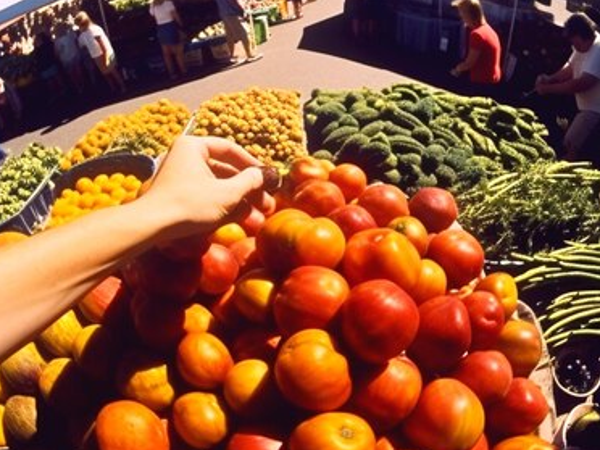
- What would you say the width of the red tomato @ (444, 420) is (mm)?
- 73 mm
